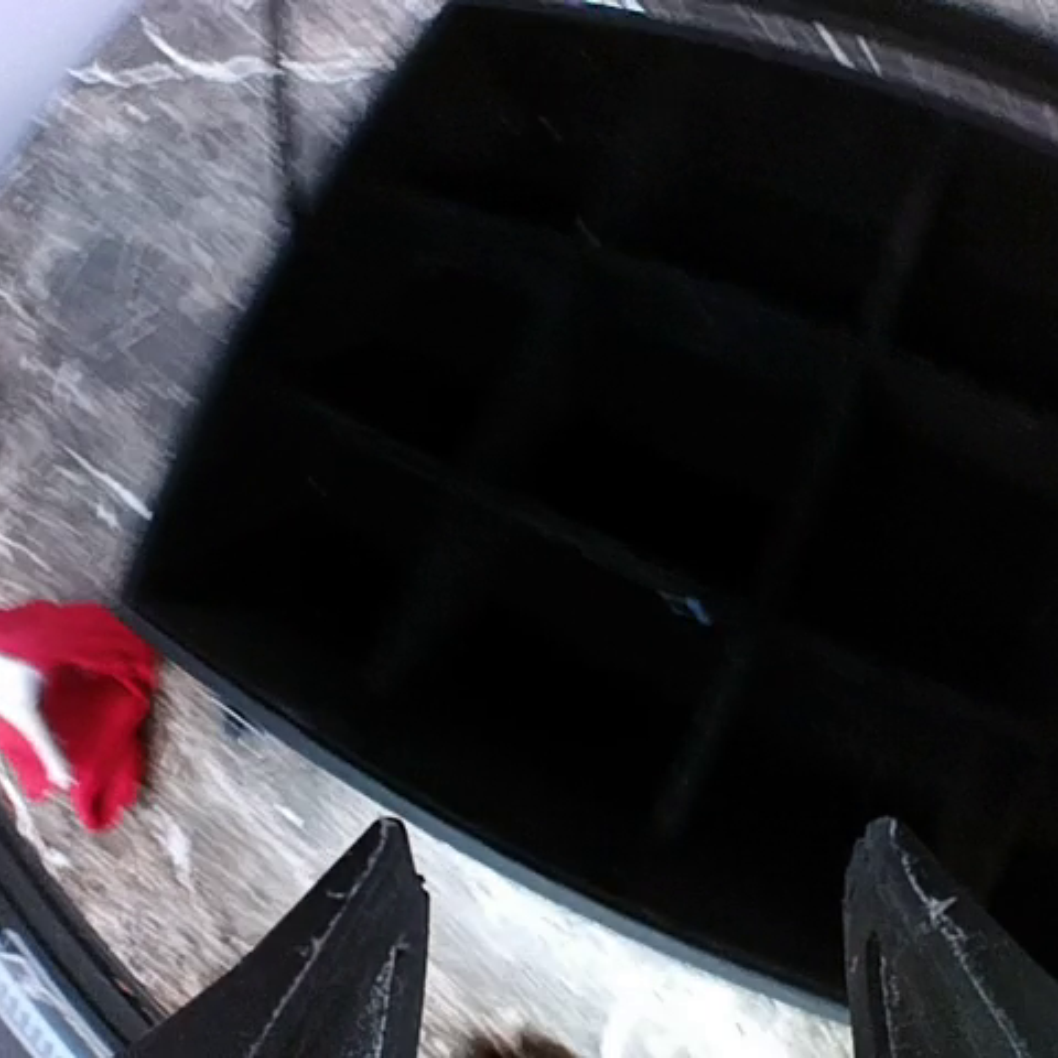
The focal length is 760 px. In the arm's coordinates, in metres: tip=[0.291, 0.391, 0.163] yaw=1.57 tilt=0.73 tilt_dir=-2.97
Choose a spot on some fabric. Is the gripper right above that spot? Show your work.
Fabric: pixel (95, 666)
Going straight down, the gripper lands at: (690, 828)
Gap right in the picture ≈ -0.224 m
Gap up in the picture ≈ 0.037 m
Picture right, in the arm's axes = (cos(yaw), sin(yaw)) = (cos(1.57), sin(1.57)) = (0.001, 1.000)
Picture up, in the arm's axes = (-sin(yaw), cos(yaw)) = (-1.000, 0.001)
Move = gap right · picture right + gap up · picture up = -0.224 · (0.001, 1.000) + 0.037 · (-1.000, 0.001) = (-0.037, -0.224) m
Target = tip + move = (0.291, 0.391) + (-0.037, -0.224) = (0.254, 0.167) m
Length of the move = √((-0.037)² + (-0.224)²) = 0.227 m
Lined up (within 0.02 m)? 0.227 ≥ 0.02, so no
